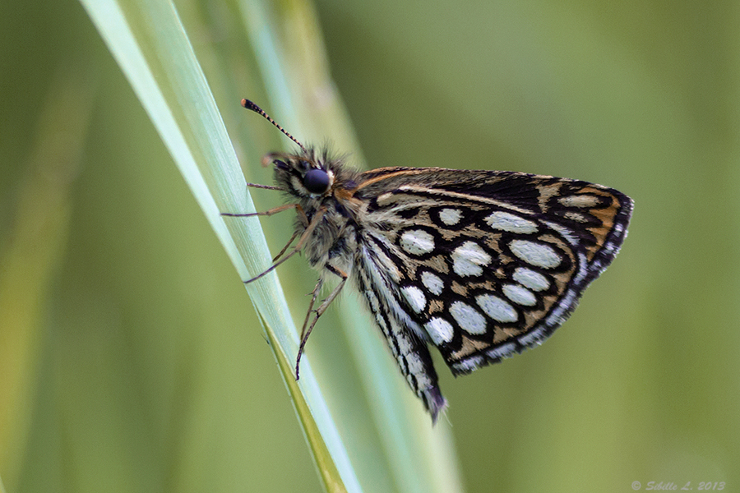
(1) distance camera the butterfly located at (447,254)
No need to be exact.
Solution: 4 centimeters.
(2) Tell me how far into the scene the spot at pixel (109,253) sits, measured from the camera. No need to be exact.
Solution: 4 centimeters.
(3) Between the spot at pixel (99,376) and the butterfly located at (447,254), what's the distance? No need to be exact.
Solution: 2 centimeters.
